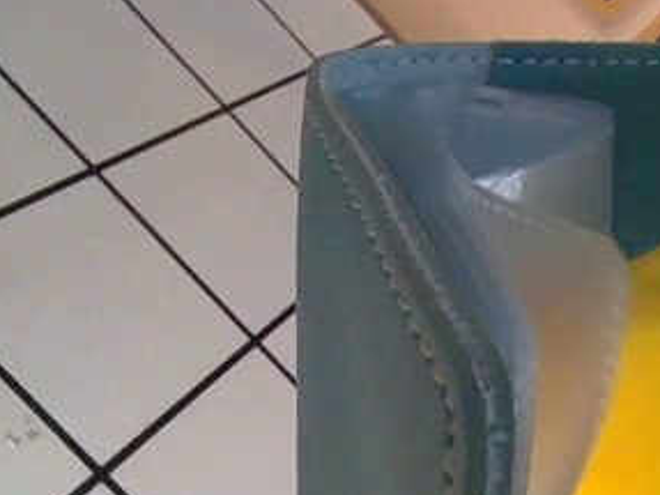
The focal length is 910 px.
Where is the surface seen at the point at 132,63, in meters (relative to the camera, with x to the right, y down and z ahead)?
(-0.094, -0.088, 0.462)

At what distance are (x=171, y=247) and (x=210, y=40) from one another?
15.5cm

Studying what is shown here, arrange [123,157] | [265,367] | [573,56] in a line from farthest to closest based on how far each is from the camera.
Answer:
[123,157]
[265,367]
[573,56]

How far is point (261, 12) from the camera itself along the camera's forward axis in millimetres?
560

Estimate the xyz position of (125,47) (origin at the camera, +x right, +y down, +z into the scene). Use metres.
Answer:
(-0.098, -0.097, 0.467)

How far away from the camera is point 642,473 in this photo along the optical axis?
3.44 inches

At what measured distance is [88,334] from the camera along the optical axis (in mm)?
353

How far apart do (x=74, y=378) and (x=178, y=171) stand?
0.425ft

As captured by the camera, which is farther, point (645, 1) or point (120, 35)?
point (645, 1)

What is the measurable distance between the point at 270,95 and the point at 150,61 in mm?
71

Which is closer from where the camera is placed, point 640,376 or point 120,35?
point 640,376

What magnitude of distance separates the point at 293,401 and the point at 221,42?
221 mm

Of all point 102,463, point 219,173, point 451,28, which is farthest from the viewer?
point 451,28

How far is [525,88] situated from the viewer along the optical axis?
124mm

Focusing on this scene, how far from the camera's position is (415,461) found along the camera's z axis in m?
0.08

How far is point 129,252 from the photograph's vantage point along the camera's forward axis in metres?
0.39

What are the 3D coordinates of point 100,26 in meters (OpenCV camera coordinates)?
(-0.110, -0.106, 0.465)

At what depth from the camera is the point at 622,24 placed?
618mm

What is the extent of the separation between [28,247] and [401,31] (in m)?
0.41

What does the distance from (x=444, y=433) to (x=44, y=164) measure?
1.147ft

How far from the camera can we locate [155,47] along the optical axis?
18.92 inches

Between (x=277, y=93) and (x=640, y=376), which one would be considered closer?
(x=640, y=376)

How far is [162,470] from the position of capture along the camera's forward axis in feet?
1.10
